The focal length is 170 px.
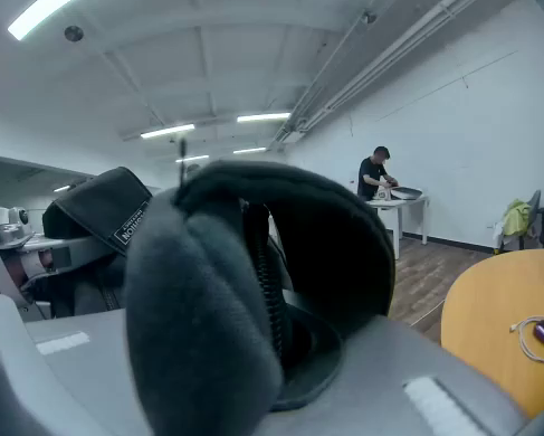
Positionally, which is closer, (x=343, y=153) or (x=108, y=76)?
(x=108, y=76)

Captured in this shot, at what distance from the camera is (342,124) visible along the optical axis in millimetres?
3735

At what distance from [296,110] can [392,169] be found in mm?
3081

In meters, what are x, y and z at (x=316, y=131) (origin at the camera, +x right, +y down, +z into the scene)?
(1.450, -2.605, 4.802)

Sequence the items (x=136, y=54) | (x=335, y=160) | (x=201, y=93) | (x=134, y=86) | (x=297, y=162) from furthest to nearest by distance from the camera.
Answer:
(x=297, y=162) → (x=335, y=160) → (x=201, y=93) → (x=134, y=86) → (x=136, y=54)

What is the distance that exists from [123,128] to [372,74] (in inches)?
234.05

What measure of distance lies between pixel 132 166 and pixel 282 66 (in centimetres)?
531.9

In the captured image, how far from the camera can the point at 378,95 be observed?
254.6cm

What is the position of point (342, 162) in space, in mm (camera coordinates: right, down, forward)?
(1815, -1350, 4086)

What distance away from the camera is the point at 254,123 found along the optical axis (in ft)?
16.525

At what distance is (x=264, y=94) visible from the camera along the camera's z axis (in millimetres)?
3705

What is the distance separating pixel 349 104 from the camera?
10.892 feet

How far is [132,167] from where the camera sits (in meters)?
4.186

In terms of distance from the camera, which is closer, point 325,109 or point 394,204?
point 394,204

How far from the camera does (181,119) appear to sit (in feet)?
12.650

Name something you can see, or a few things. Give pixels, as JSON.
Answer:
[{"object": "padded strap", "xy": [241, 291]}]

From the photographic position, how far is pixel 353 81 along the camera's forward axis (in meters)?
2.303

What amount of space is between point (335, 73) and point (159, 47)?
371.2cm
